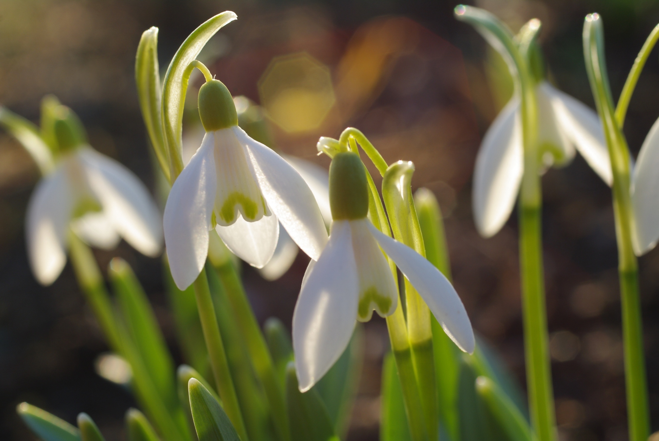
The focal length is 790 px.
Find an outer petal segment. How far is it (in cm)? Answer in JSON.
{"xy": [325, 309], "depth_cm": 8.8}
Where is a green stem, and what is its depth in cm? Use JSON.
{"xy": [217, 354], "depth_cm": 11.1}
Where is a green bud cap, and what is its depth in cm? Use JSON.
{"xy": [348, 187], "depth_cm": 9.2}
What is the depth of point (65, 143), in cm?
15.4
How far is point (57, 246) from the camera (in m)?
0.15
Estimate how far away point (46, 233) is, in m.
0.15
